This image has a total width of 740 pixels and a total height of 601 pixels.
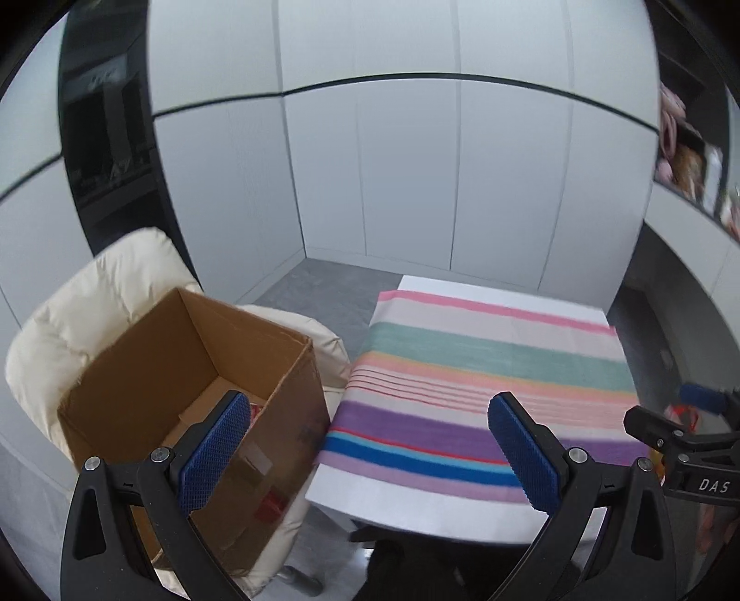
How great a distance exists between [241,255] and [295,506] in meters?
1.203

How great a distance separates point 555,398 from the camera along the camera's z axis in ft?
1.278

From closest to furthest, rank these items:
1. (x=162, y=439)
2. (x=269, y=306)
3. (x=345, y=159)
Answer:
(x=162, y=439)
(x=345, y=159)
(x=269, y=306)

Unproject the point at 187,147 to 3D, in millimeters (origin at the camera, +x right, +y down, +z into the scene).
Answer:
(-706, -648, 803)

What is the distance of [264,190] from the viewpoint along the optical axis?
128.4 cm

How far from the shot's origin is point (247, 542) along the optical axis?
23.6cm

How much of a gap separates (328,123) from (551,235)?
3.866 feet

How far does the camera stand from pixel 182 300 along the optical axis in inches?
15.54

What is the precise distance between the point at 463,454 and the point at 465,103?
3.934ft

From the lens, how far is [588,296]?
3.629ft

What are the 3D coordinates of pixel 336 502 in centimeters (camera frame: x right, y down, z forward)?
(-4.0, 24.4, 30.4)

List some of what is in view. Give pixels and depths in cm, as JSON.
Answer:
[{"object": "cardboard box", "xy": [194, 370], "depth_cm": 44.8}]

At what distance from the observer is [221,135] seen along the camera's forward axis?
3.028 ft

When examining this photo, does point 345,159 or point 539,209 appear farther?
point 345,159

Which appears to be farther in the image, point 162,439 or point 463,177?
point 463,177

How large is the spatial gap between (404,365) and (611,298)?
1.304 meters

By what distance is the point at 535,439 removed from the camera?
7.2 cm

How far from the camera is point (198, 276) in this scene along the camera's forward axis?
1062 mm
